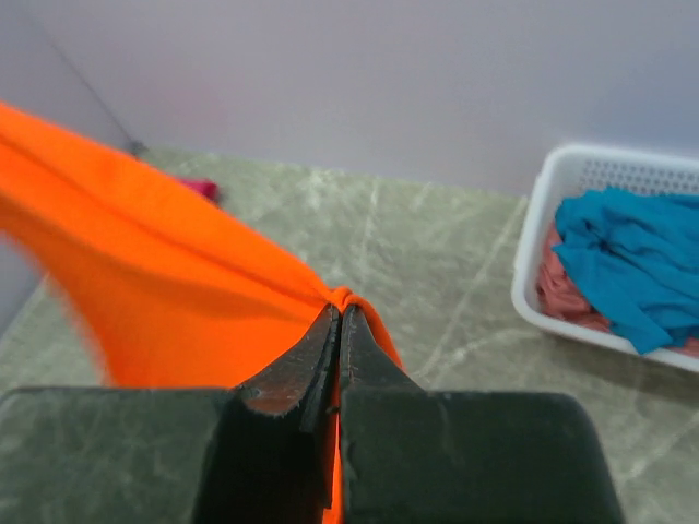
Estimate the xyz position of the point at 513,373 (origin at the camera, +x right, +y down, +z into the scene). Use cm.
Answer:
(19.5, 14.3, 53.7)

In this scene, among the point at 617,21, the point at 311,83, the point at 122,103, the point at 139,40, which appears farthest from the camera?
the point at 122,103

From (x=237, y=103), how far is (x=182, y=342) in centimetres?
62.6

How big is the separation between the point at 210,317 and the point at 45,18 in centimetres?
82.5

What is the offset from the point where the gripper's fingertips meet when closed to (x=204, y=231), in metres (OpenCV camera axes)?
(-0.054, -0.029, 0.017)

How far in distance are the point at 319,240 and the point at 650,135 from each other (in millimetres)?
470

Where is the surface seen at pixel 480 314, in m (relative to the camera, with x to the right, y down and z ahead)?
(0.165, 0.075, 0.584)

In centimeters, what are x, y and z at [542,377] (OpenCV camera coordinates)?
(22.7, 14.5, 52.8)

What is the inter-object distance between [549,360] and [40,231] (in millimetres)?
535

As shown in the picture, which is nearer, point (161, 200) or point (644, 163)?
point (161, 200)

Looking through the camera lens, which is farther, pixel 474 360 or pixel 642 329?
pixel 474 360

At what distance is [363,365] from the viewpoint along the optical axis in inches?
3.54

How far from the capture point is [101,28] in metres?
0.680

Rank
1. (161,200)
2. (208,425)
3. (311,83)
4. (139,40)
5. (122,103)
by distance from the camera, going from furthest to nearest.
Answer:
1. (122,103)
2. (139,40)
3. (311,83)
4. (161,200)
5. (208,425)

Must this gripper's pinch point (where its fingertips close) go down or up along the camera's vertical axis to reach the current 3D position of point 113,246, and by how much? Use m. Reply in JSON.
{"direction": "up", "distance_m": 0.024}

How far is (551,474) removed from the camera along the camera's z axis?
30 mm

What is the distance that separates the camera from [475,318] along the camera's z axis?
0.582 meters

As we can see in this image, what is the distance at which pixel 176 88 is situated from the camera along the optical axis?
73.8 centimetres

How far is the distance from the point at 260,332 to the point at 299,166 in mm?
661

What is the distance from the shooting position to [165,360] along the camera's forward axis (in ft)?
0.596

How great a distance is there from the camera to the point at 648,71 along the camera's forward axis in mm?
449

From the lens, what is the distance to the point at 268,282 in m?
0.162

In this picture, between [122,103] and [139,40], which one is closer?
[139,40]

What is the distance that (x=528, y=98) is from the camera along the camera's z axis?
525 mm

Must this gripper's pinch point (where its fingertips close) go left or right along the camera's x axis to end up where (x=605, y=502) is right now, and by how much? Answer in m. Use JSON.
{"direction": "right", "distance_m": 0.022}

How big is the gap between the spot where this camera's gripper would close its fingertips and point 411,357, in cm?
44.5

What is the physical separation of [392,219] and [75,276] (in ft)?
1.787
